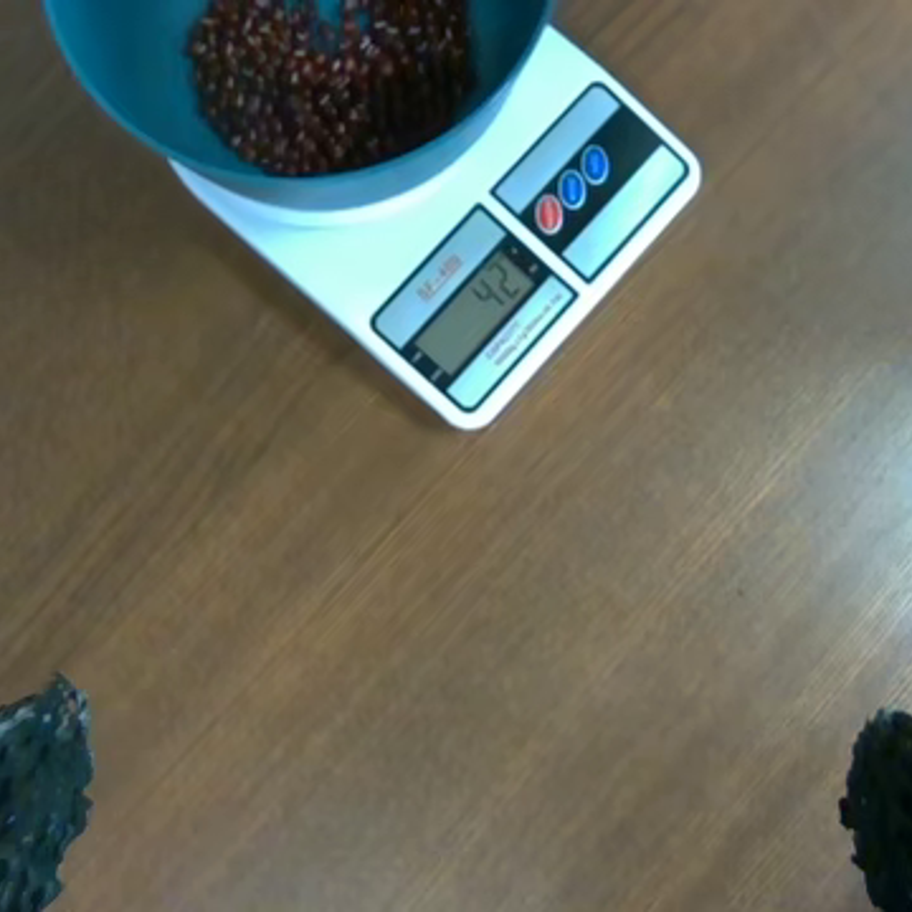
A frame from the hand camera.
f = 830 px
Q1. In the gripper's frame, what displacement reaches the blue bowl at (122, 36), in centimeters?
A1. Left by 12.8 cm / up by 7.9 cm / forward by 25.5 cm.

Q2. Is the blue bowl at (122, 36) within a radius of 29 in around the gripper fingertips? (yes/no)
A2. Yes.

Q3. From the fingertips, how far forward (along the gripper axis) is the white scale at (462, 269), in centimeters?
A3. 26.2 cm.

